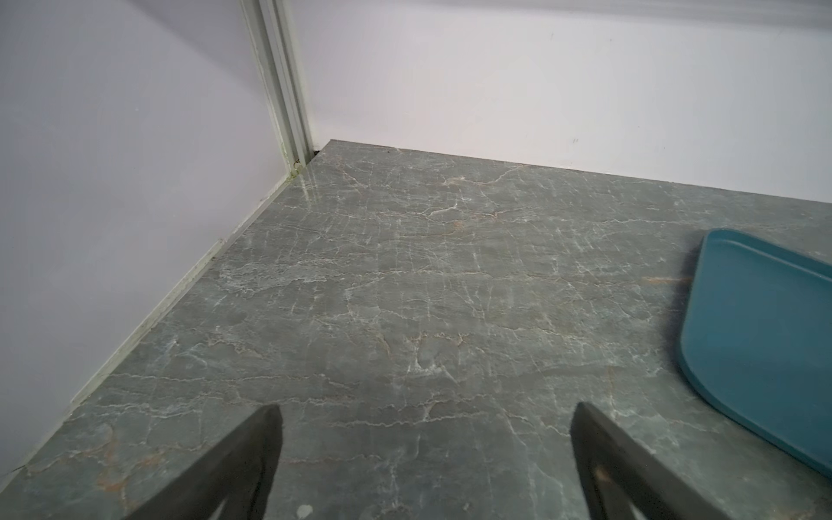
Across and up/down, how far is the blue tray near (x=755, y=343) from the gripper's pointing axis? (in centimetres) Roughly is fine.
right: 26 cm / down: 7 cm
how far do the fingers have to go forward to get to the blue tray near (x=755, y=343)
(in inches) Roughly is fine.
4 in
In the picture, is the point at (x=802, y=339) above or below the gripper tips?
above
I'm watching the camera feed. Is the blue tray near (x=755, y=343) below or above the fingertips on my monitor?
above
